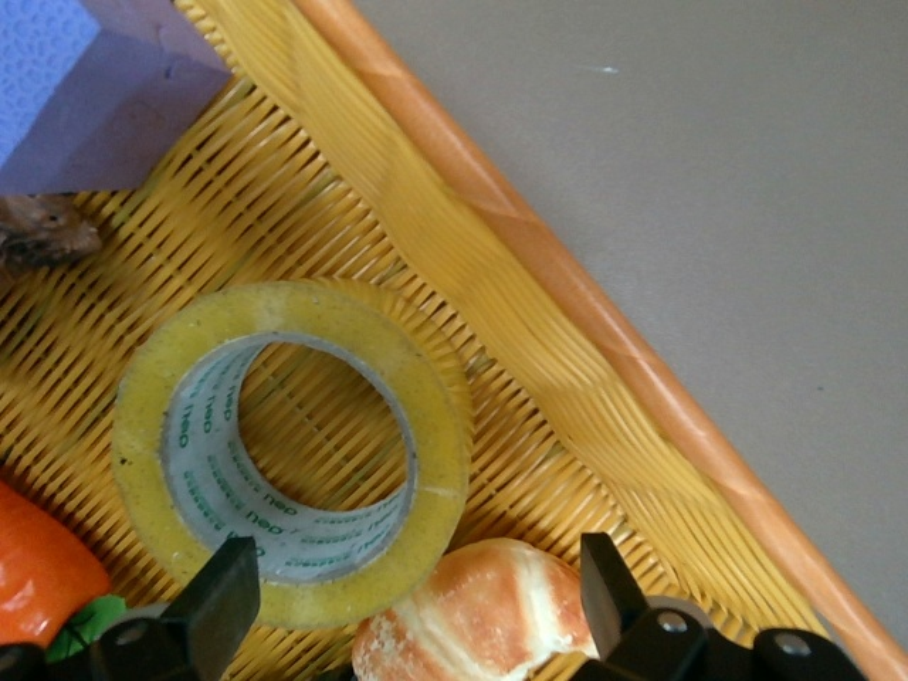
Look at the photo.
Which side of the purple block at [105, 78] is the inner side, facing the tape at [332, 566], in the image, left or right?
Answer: right
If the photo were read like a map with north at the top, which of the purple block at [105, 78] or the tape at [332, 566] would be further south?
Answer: the tape
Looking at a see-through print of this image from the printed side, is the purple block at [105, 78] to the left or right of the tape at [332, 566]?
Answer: left
